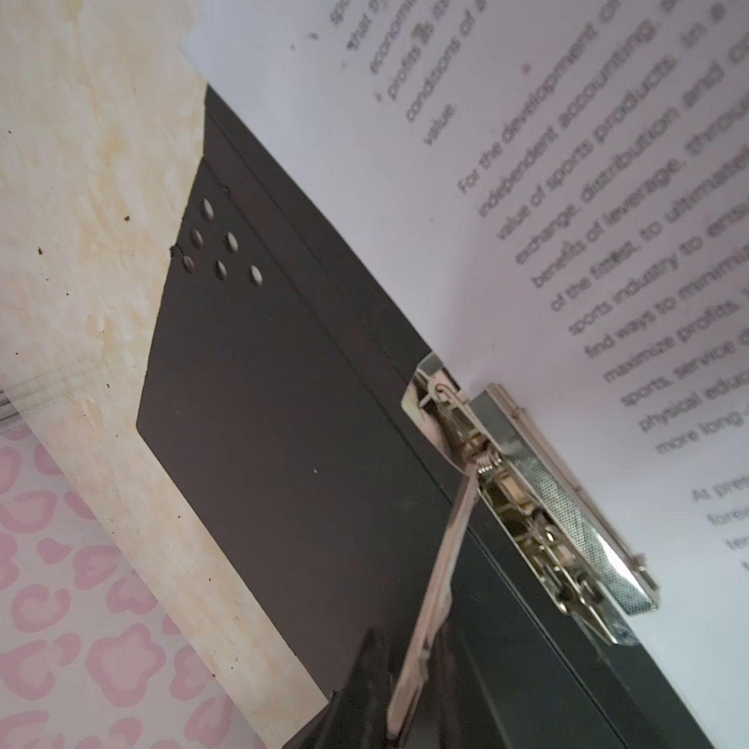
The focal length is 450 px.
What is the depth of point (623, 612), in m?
0.124
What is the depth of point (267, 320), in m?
0.173
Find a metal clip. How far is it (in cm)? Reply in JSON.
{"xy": [596, 581], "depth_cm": 12.4}
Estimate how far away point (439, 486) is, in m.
0.154
